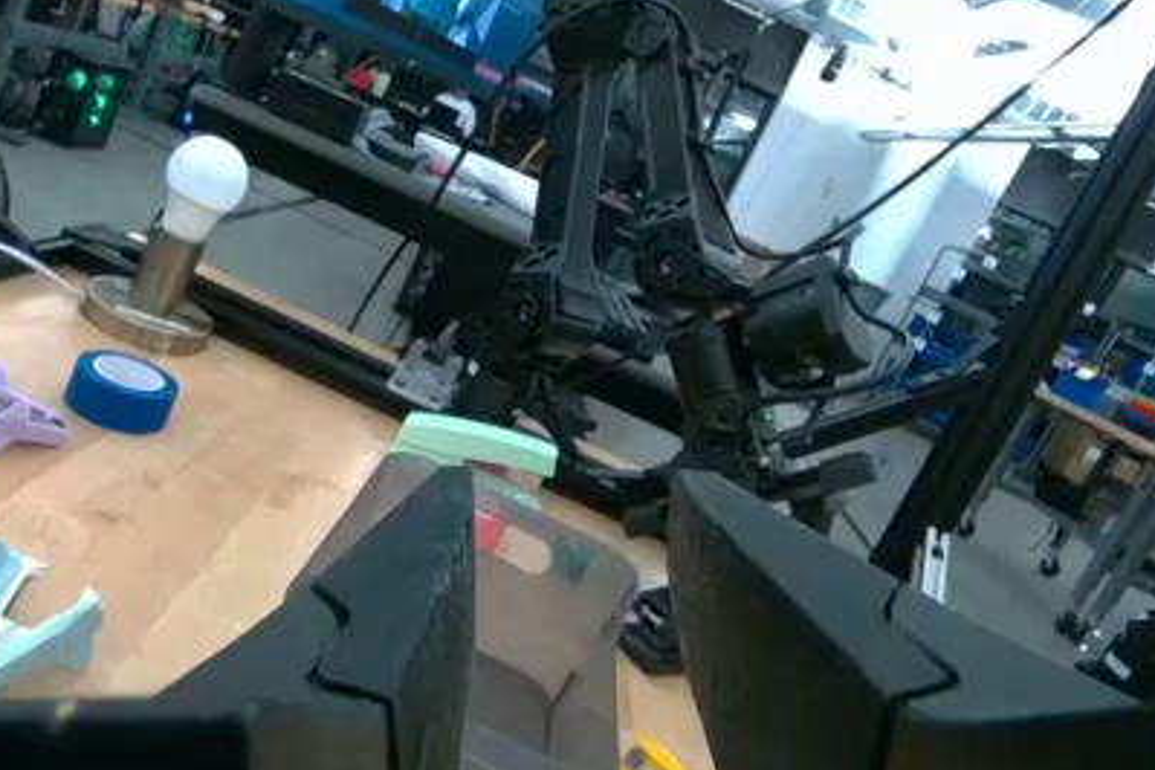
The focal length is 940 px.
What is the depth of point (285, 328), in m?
0.81
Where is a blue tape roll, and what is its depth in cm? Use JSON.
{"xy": [120, 392], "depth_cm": 54.2}
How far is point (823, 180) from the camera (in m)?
4.92
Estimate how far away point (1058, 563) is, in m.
4.59
